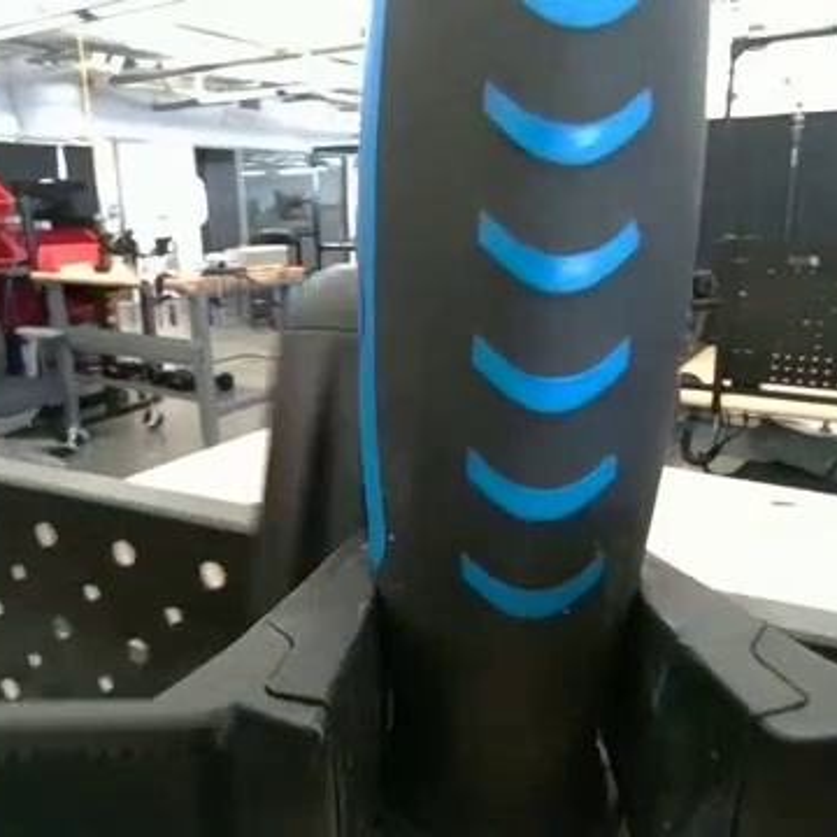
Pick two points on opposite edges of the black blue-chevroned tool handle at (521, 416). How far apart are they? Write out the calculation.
Physical size ≈ 3.0 cm
Opposite edges: (364, 413), (668, 420)
Size in pixels = √((668 - 364)² + (420 - 413)²) = 304 px
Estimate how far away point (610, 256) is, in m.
0.06
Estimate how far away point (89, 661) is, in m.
0.19
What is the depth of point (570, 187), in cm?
6.2
